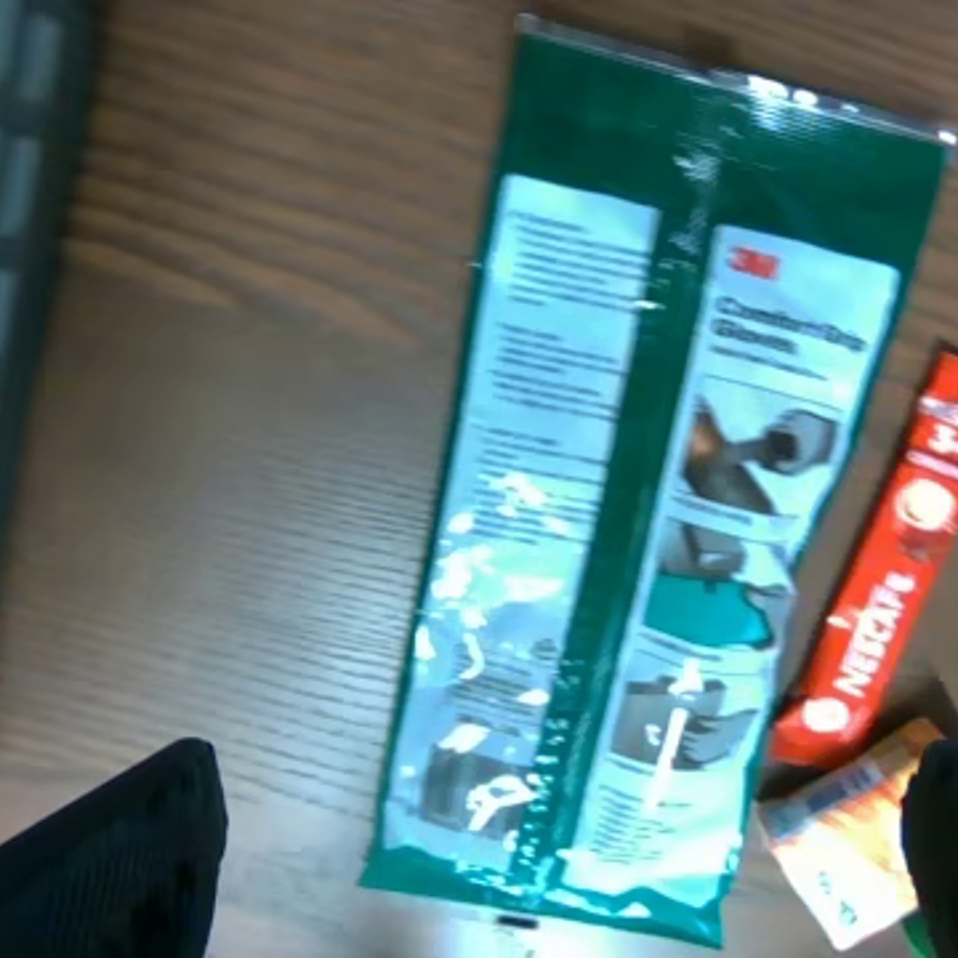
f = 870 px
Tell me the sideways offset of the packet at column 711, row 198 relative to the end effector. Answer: With respect to the gripper tips, the lateral displacement of the packet at column 711, row 198 is 4.7 cm to the right.
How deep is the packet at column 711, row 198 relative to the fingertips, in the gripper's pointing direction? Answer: Counting only the direction the gripper points, the packet at column 711, row 198 is ahead of the jaw tips by 21.1 cm.
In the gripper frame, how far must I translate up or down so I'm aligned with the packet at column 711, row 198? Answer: The up/down move of the end effector in its own frame that lines it up with the packet at column 711, row 198 is 3.2 cm up.
